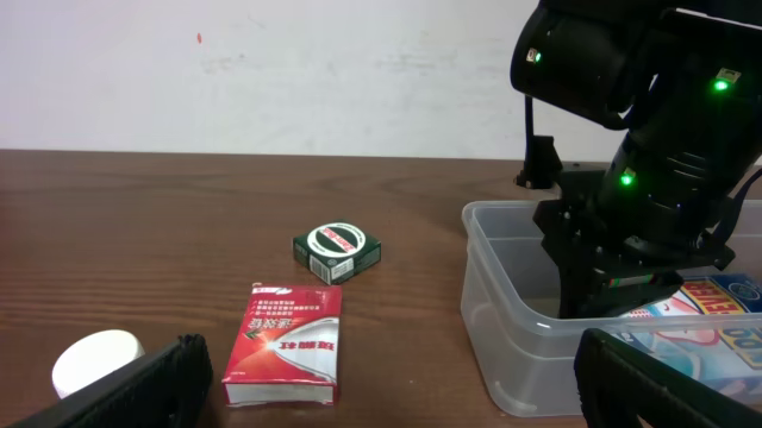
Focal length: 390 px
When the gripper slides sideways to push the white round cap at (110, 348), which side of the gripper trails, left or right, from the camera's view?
Right

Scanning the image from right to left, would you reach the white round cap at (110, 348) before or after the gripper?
After

